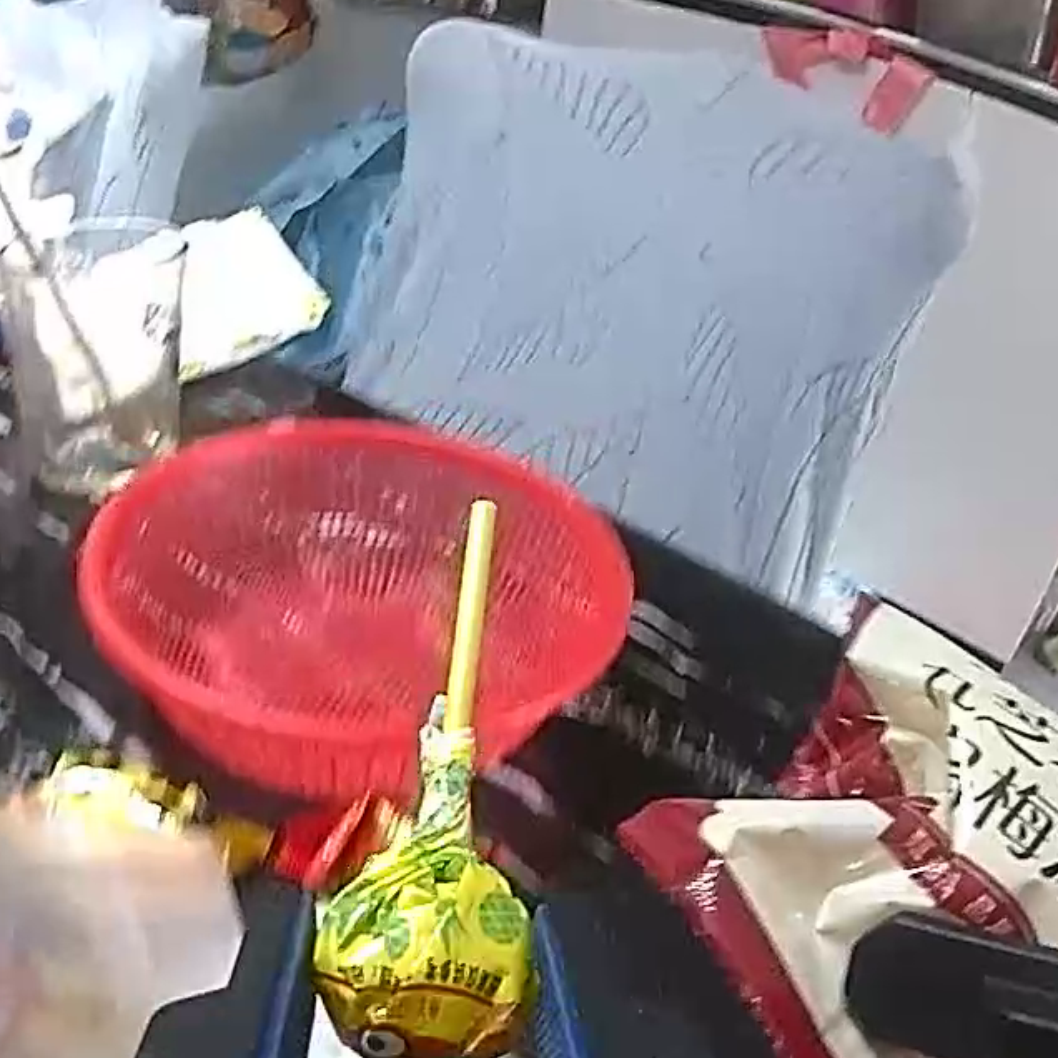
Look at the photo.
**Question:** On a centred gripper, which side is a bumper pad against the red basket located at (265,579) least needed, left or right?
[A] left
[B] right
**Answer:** B

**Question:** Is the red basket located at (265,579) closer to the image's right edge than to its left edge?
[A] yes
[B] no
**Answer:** B

